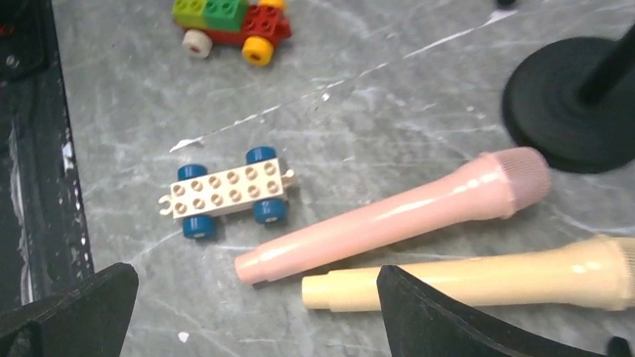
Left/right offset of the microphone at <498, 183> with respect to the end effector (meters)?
0.161 right
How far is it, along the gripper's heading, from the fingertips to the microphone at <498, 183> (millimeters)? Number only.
124
